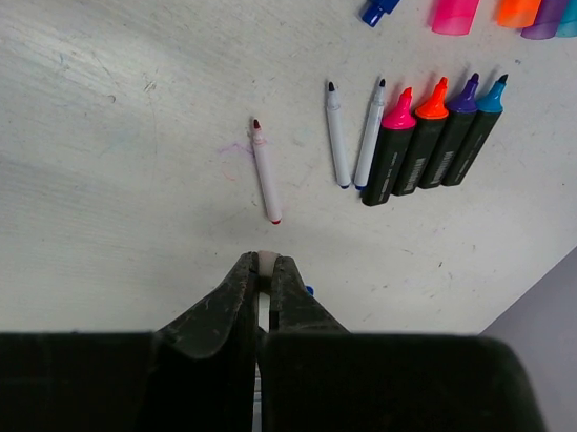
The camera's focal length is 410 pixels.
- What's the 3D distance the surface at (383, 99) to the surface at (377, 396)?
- 10.5 inches
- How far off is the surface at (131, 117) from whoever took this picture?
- 8.7 inches
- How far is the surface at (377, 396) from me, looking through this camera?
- 1.2 inches
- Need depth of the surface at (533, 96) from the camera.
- 13.7 inches
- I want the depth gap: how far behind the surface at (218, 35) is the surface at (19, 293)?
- 2.1 inches
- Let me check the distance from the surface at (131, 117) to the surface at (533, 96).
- 12.7 inches
